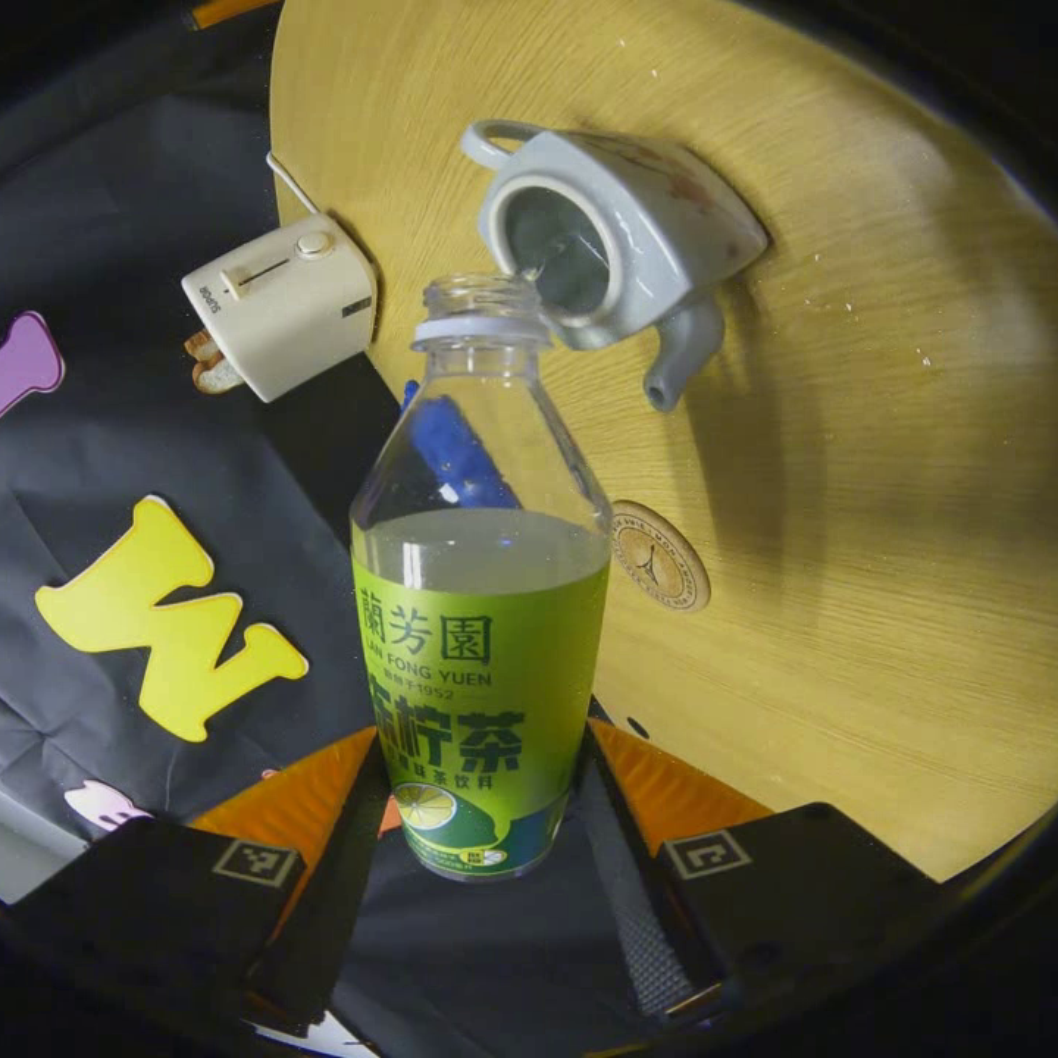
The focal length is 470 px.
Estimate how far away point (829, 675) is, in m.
0.207
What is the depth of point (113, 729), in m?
0.537
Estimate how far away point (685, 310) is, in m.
0.100
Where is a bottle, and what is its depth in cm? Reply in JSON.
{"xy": [478, 512], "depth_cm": 8.5}
